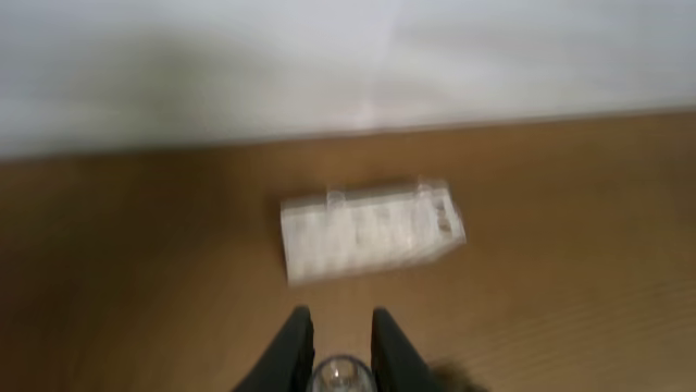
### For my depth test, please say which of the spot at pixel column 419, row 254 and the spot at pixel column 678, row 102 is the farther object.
The spot at pixel column 678, row 102.

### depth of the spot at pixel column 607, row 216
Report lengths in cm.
49 centimeters.

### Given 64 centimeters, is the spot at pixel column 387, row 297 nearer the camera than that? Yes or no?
Yes.

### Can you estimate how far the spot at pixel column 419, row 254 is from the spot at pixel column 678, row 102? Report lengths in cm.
56 centimeters.

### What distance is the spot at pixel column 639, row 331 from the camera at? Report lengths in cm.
43 centimeters.

